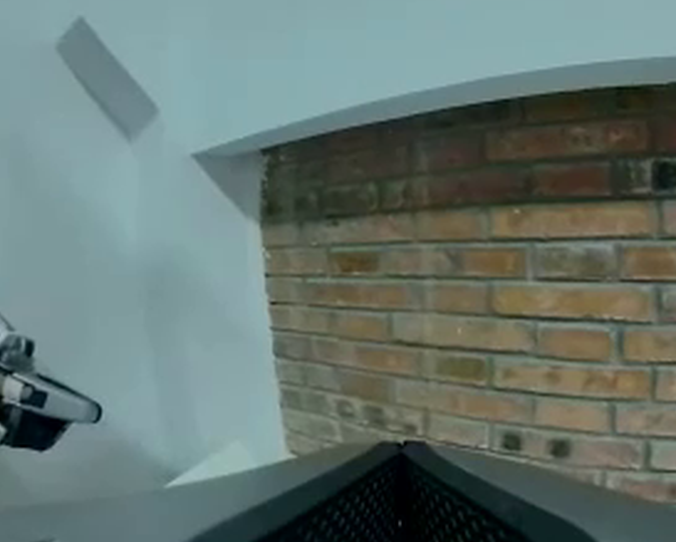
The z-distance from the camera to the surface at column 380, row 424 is 67.7 cm.
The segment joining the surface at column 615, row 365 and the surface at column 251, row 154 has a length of 76.9 cm.
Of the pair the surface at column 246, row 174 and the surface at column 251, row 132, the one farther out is the surface at column 246, row 174.
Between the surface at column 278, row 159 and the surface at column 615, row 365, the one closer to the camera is the surface at column 615, row 365.
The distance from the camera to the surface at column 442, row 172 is 55.4 cm.
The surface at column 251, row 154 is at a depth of 77.3 cm.
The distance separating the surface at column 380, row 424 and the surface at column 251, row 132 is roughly 56.2 cm.
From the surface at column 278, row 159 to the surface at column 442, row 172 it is 35.5 cm.
